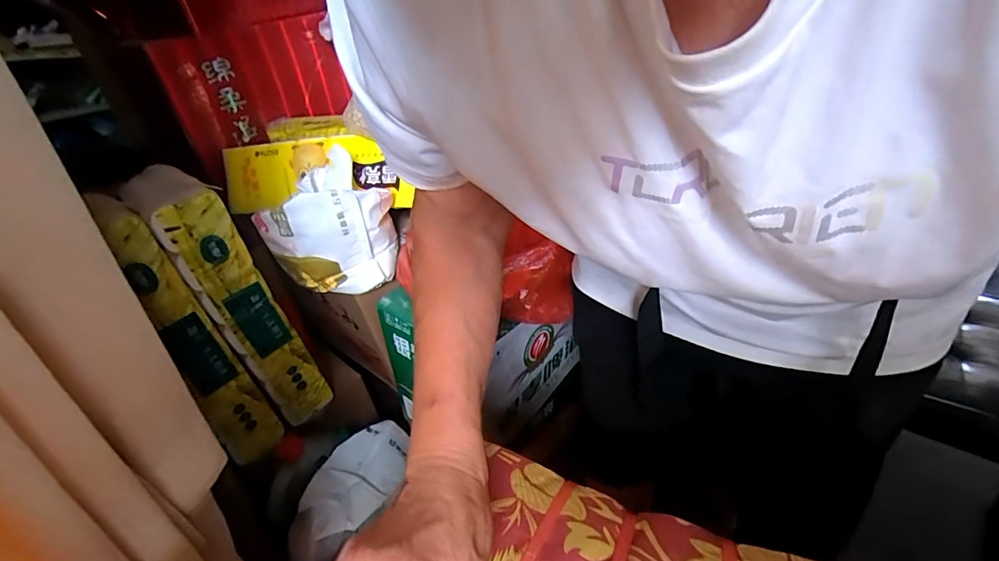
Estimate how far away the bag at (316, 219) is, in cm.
73.4
